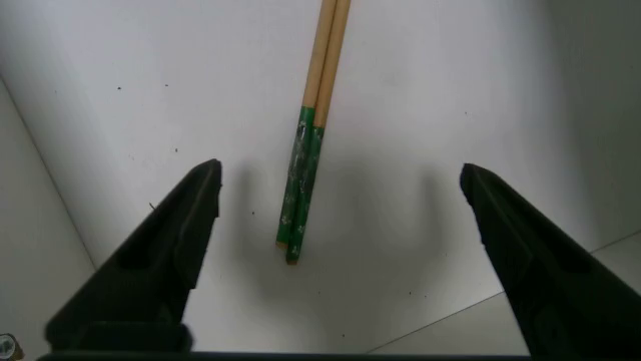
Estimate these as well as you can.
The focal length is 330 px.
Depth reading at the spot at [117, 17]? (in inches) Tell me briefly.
Close to 6.5 inches.
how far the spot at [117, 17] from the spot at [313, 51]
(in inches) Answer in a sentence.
That's roughly 4.0 inches.
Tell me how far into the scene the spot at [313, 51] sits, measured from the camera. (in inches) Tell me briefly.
Looks like 6.7 inches.
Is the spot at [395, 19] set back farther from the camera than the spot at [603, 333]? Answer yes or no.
Yes
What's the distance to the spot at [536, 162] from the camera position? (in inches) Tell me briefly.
Close to 7.7 inches.
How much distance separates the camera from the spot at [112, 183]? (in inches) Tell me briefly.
Looks like 6.7 inches.
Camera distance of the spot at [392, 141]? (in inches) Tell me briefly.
Depth: 7.3 inches.
